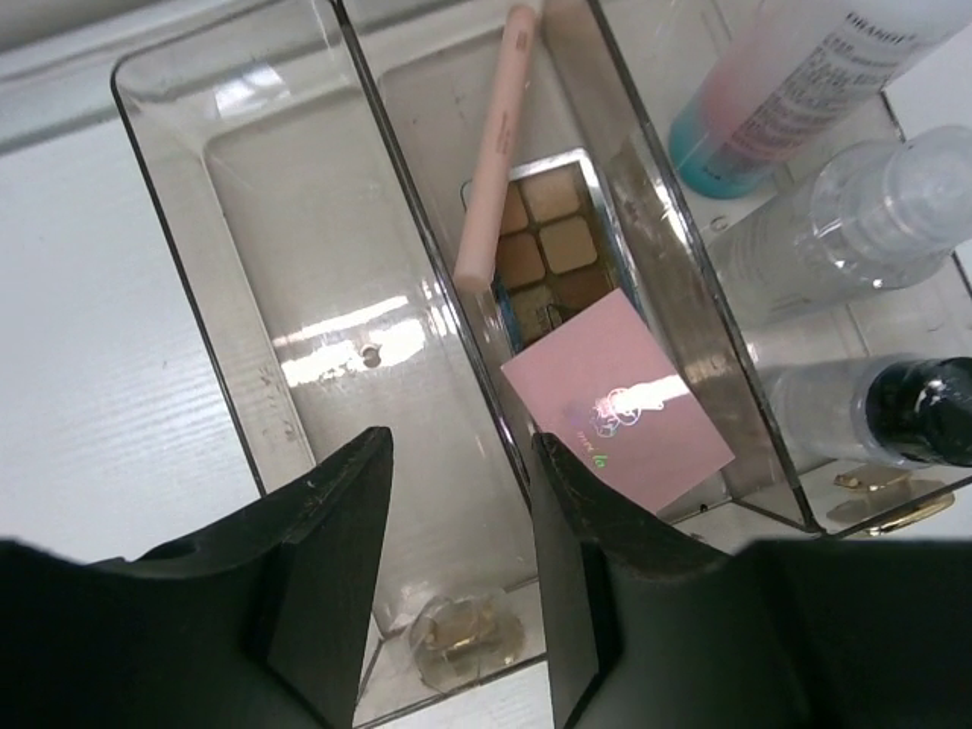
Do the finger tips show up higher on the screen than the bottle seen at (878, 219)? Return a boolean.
False.
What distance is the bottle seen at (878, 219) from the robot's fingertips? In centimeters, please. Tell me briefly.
Close to 11.5cm.
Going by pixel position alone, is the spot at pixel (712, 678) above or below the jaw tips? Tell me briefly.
The spot at pixel (712, 678) appears below the jaw tips in the image.
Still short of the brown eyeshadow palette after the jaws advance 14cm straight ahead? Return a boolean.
false
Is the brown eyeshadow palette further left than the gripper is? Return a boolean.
false
